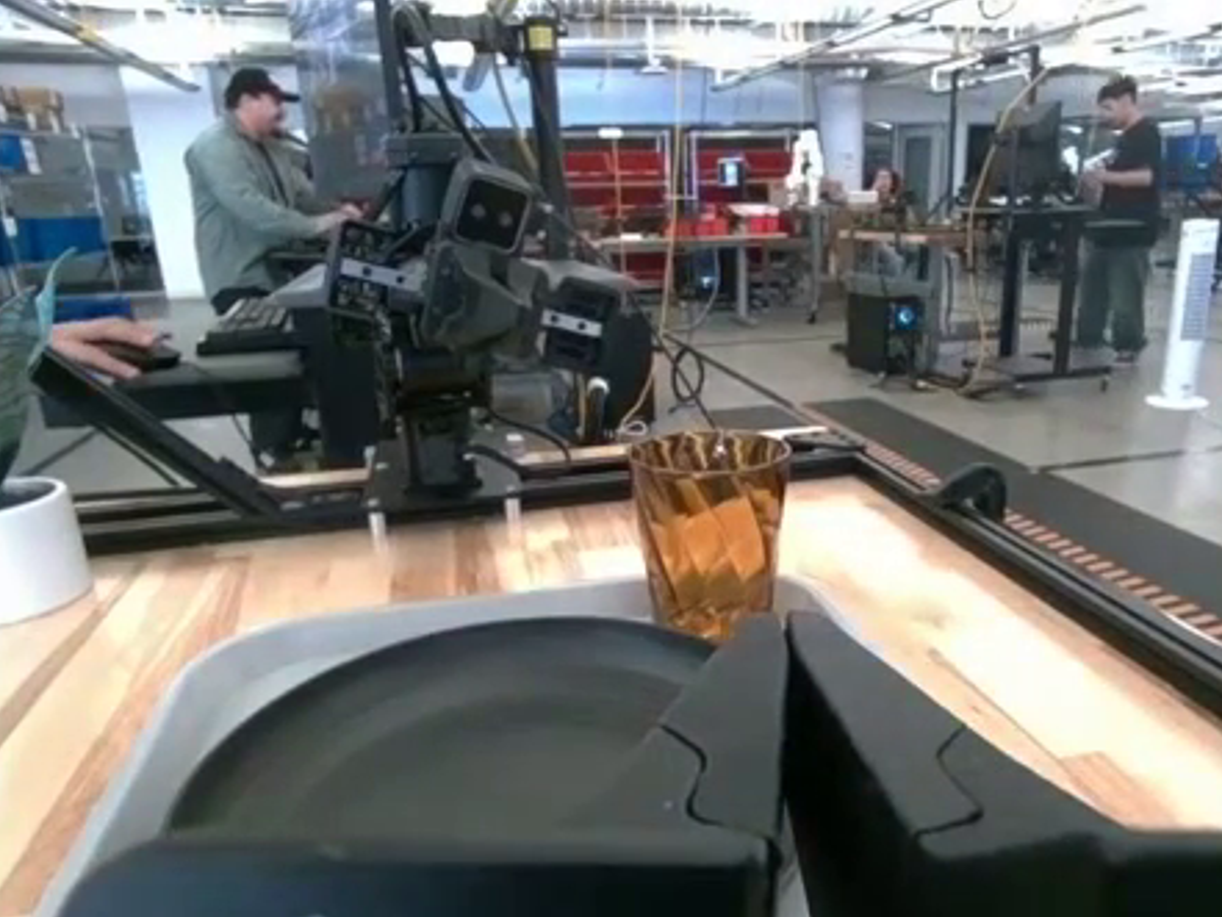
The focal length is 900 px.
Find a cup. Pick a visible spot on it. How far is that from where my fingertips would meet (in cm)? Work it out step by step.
Where the fingertips would meet: pixel (780, 655), depth ≈ 10.9 cm
Cup: pixel (719, 536), depth ≈ 46.6 cm
Ahead = object depth - fingertip depth = 46.6 - 10.9 = 35.7 cm
Right of the fingertips ≈ 0.3 cm
Down from the fingertips ≈ -0.1 cm
Straight-line distance = √(ahead² + right² + down²) = √(35.7² + 0.3² + (-0.1)²) = 35.7 cm
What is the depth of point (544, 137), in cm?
166.9
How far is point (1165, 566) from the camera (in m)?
2.593
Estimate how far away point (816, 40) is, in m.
4.842
